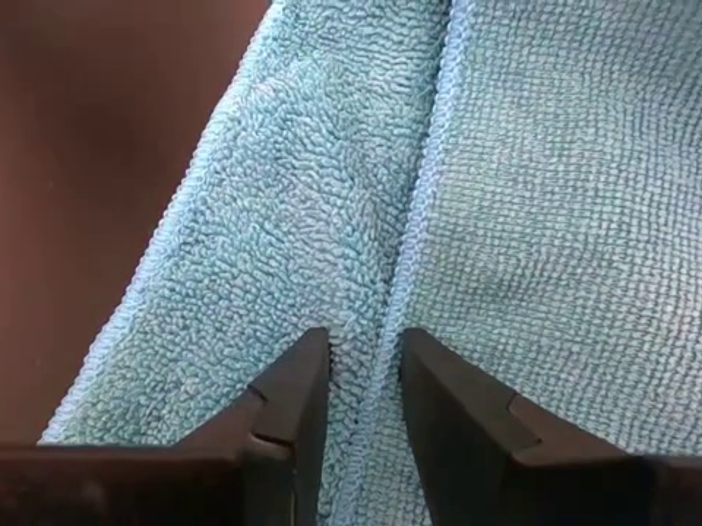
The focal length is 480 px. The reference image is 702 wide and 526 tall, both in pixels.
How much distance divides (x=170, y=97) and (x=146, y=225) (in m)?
0.036

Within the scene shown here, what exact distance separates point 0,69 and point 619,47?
16.3 centimetres

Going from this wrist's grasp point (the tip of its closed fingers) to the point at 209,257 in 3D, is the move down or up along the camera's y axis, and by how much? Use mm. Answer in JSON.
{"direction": "up", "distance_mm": 21}

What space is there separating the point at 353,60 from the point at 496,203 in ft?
0.169

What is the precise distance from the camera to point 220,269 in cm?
11.0

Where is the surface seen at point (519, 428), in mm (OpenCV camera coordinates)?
(22, 22, 64)

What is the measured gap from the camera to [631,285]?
113mm

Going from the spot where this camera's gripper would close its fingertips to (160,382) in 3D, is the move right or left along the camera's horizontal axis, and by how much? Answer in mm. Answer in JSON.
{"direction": "left", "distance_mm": 47}

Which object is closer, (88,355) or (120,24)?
(88,355)

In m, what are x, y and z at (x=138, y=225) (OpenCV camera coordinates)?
(-0.053, -0.009, 0.115)

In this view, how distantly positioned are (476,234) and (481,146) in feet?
0.074

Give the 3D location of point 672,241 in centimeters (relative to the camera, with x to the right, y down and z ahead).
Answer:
(7.5, -0.5, 11.5)

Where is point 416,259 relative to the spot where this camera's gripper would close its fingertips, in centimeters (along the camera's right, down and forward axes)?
(1.1, -2.0, 0.3)

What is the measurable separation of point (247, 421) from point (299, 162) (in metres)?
0.068

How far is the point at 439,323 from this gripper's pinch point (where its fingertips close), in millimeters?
17

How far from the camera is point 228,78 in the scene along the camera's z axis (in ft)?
0.406

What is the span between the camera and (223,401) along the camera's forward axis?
0.104 meters

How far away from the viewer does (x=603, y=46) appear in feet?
0.401

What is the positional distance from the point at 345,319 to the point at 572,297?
0.173 feet

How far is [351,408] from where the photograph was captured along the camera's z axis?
105 millimetres

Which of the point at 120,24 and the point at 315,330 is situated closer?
the point at 315,330

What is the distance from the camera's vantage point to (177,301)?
10.8cm

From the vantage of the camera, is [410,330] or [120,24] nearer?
[410,330]

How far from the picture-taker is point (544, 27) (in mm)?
122

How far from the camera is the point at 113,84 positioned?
123 mm
